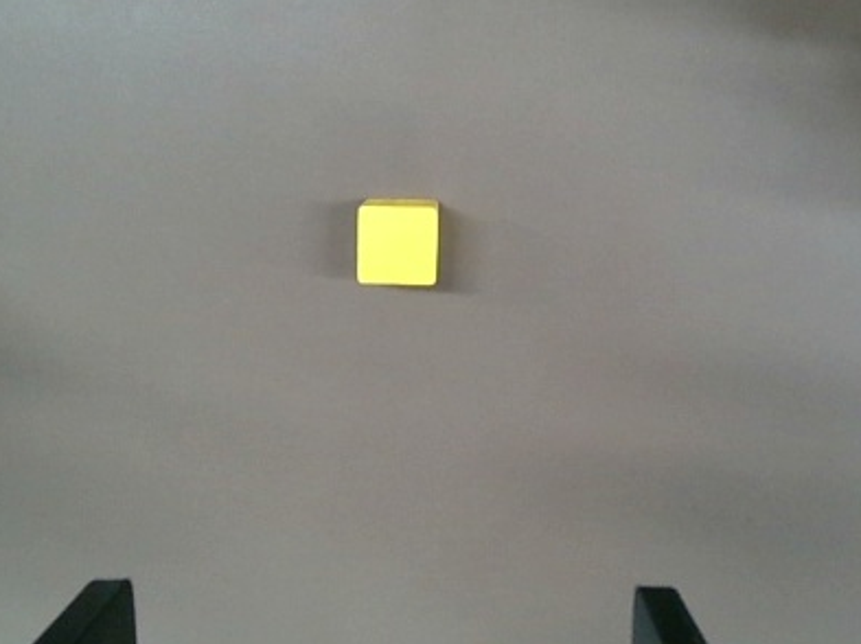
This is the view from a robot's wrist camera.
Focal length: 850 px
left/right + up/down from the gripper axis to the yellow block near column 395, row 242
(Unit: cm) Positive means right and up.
(-1.8, 5.2)

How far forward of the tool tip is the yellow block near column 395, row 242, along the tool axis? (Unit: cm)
37.4

